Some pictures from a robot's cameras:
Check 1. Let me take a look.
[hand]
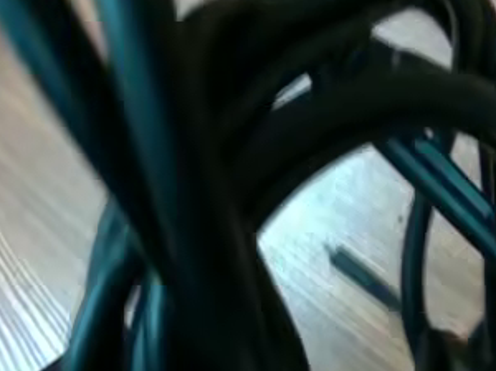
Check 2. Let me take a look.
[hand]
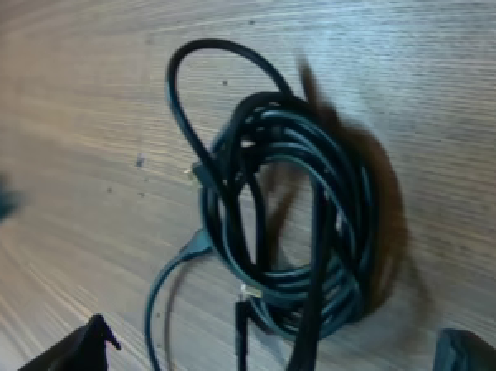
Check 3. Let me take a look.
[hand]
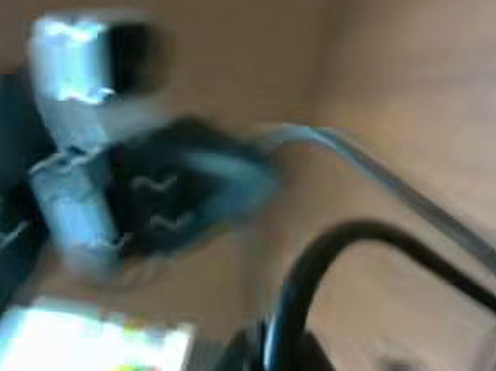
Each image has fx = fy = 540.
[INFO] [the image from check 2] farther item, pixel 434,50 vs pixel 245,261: pixel 245,261
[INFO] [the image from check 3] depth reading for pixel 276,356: 3.1 in
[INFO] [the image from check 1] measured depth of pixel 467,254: 11.2 in
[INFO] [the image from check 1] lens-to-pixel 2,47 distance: 21.4 in
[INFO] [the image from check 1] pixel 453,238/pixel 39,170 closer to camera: pixel 453,238
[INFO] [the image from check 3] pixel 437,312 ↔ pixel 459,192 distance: 4.9 in
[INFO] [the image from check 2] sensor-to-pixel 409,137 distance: 9.5 in
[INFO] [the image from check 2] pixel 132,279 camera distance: 16.5 in
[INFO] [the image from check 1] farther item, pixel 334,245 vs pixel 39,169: pixel 39,169
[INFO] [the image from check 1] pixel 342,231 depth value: 12.6 in
